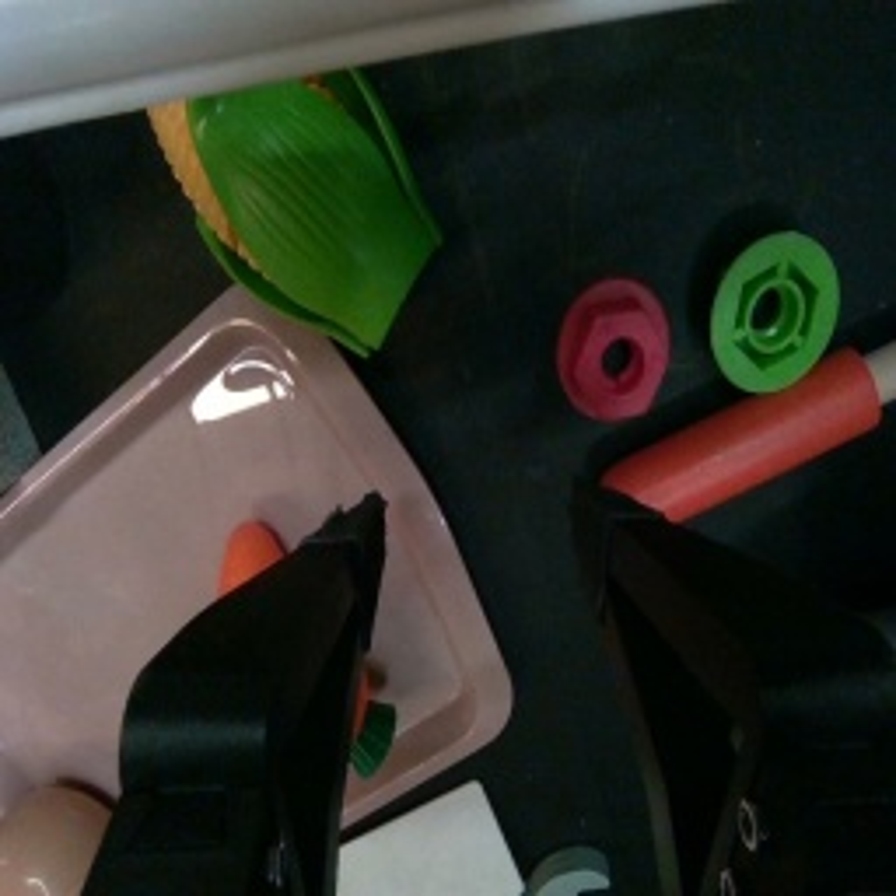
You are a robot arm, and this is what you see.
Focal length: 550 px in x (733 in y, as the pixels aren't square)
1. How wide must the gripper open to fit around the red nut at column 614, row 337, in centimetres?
3.1 centimeters
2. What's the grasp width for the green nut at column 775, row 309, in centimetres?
3.3 centimeters
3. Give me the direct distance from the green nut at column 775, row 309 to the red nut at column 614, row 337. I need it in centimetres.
4.7 centimeters
